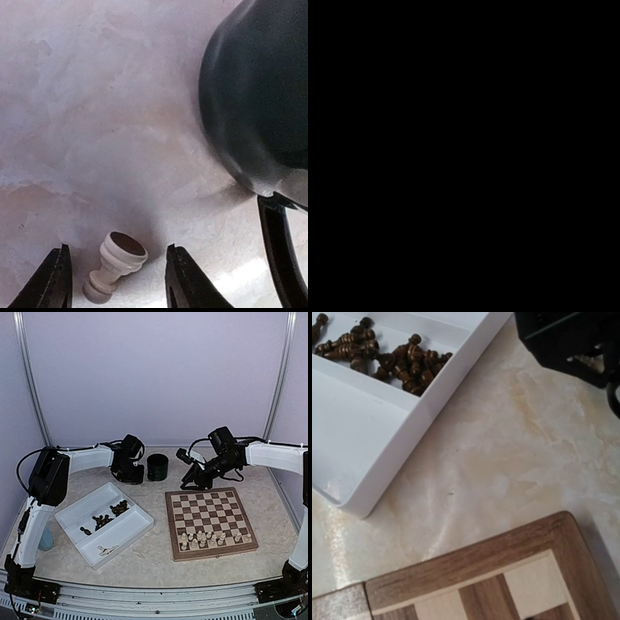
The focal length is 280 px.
**Question:** From the TCP, which is closer: the cream pawn at x=112, y=268 or the mug at x=294, y=79? Answer in JSON.
**Answer:** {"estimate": "cream pawn"}

